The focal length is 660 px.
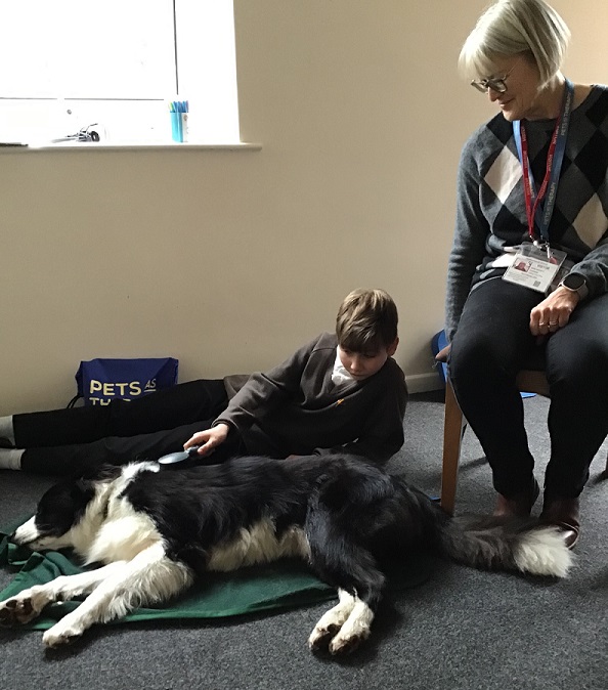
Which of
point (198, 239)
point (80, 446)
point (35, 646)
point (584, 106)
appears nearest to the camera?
point (35, 646)

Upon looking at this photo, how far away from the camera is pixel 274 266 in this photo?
2553 millimetres

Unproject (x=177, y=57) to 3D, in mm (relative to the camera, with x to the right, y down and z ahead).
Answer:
(-500, -1135, 2617)

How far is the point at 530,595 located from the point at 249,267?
1523mm

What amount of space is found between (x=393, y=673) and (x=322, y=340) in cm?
96

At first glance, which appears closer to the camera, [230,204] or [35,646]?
[35,646]

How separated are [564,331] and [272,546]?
87 centimetres

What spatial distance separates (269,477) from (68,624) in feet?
1.81

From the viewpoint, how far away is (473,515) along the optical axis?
1.70 metres

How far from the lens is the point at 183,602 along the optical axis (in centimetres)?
148

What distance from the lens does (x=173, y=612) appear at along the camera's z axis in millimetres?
1430

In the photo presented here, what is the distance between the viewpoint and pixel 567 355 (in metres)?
1.51

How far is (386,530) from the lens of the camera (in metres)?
1.53

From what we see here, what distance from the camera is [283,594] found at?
148 cm

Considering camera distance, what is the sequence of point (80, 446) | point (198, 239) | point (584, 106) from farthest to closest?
point (198, 239)
point (80, 446)
point (584, 106)

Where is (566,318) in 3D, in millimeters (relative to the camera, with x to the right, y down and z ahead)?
(625, -62, 1576)

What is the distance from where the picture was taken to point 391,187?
262cm

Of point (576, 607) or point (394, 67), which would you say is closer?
point (576, 607)

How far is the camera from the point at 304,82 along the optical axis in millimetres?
2408

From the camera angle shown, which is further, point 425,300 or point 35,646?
point 425,300

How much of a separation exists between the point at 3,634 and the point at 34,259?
1.34 m

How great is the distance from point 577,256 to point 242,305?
128 centimetres

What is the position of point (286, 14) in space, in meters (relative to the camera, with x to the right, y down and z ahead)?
(-0.06, -1.16, 2.32)
